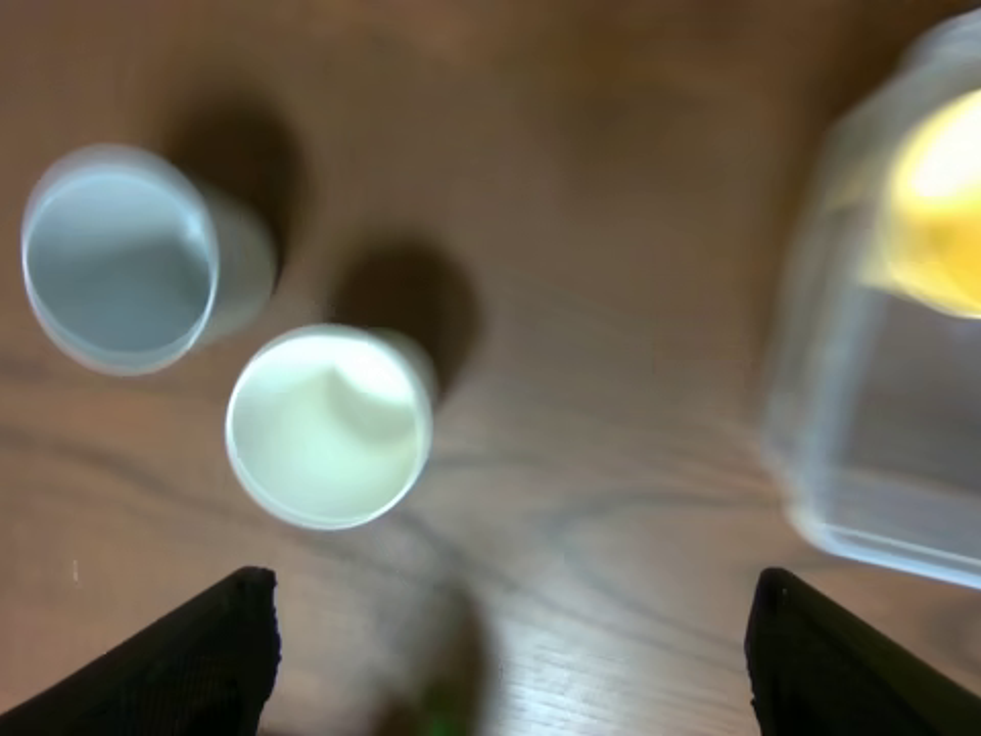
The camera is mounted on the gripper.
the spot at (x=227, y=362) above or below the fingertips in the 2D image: above
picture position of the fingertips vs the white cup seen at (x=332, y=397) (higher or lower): lower
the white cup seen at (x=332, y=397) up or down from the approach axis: down
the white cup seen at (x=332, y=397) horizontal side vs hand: left
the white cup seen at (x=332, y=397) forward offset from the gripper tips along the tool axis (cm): 20.1
